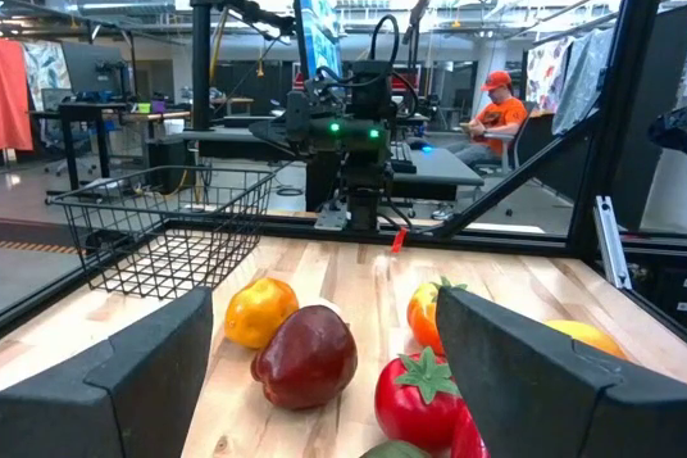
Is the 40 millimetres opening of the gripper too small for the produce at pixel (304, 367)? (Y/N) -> Y
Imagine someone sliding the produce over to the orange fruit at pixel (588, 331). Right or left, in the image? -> right
